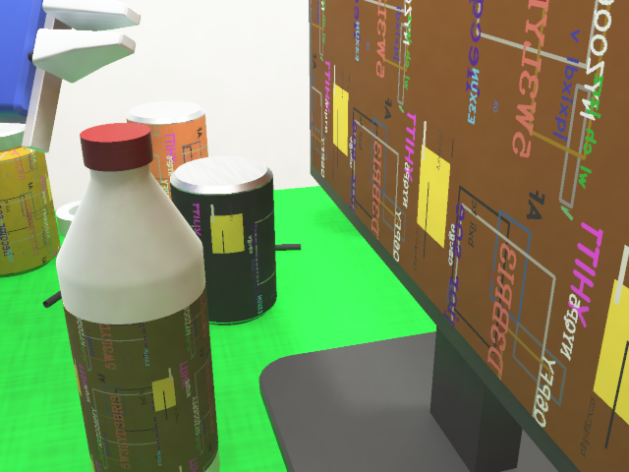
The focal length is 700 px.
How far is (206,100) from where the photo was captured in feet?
3.456

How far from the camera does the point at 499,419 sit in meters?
0.353

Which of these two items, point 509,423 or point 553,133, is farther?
point 509,423

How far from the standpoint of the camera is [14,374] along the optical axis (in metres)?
0.468

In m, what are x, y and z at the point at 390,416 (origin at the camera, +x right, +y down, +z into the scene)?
(0.045, 0.105, 0.410)

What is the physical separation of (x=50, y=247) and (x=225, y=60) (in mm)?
515

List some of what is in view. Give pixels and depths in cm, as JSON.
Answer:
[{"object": "bottle", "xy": [138, 315], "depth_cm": 30.7}, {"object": "can", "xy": [231, 233], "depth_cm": 48.7}]

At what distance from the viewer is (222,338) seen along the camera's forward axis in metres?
0.505

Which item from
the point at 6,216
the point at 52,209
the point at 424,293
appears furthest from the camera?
the point at 52,209

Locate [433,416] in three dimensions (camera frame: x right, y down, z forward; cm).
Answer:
(6.9, 10.5, 40.8)

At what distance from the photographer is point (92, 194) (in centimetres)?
30.5

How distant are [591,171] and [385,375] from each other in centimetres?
24.9

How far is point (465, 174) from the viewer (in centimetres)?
31.3

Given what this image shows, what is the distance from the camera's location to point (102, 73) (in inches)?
39.44

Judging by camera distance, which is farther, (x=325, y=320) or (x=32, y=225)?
(x=32, y=225)

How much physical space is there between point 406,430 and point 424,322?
13.7cm

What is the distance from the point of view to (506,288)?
0.289m

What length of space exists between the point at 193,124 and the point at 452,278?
1.248 feet
